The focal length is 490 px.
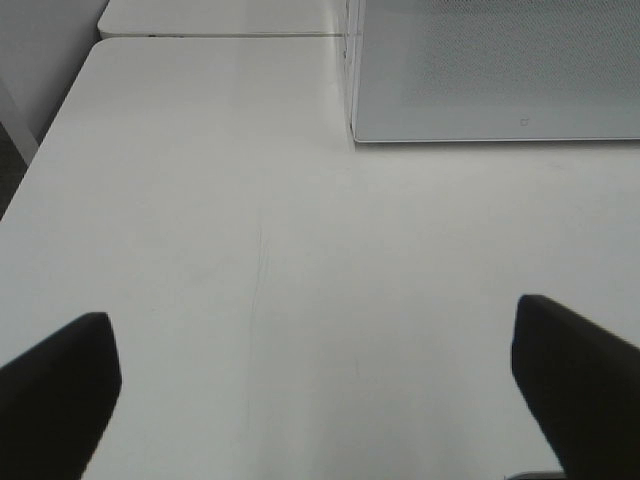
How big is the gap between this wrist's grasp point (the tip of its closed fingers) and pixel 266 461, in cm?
25.6

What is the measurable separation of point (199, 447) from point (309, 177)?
276 millimetres

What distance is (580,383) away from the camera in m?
0.095

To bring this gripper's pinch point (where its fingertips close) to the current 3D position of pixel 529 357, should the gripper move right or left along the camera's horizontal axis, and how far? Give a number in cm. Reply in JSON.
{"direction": "right", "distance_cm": 4.8}

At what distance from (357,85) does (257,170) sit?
137mm

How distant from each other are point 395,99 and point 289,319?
23.9 centimetres

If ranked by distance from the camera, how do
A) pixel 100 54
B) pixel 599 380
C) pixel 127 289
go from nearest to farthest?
1. pixel 599 380
2. pixel 127 289
3. pixel 100 54

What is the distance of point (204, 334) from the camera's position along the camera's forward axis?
399mm

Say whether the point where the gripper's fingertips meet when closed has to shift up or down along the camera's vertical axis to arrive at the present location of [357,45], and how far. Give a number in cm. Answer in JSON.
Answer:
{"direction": "up", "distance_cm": 19.0}

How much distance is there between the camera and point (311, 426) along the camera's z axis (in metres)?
0.351

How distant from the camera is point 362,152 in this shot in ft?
1.776

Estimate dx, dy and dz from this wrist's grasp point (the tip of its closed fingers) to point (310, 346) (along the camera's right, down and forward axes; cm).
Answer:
(-0.6, 7.0, 27.1)

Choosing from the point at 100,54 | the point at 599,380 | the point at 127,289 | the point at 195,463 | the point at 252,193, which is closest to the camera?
the point at 599,380

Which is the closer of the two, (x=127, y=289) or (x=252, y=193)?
(x=127, y=289)

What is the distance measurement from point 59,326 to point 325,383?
0.221 meters

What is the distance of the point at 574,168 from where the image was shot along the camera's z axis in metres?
0.521

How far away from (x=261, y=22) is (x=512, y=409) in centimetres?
60.8

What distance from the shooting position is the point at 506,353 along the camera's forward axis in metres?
0.387

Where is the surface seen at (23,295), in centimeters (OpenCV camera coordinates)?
(-25.1, 6.6, 42.4)

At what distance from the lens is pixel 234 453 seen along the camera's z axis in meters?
0.340

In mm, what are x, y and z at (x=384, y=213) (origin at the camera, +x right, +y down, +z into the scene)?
(65, -5, 484)

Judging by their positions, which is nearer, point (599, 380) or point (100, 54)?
point (599, 380)

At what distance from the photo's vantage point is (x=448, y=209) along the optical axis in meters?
0.486

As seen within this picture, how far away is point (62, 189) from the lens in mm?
509

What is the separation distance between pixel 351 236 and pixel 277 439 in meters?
0.191

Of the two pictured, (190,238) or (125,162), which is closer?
(190,238)

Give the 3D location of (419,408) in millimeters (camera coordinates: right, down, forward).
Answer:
(73, 138, 359)
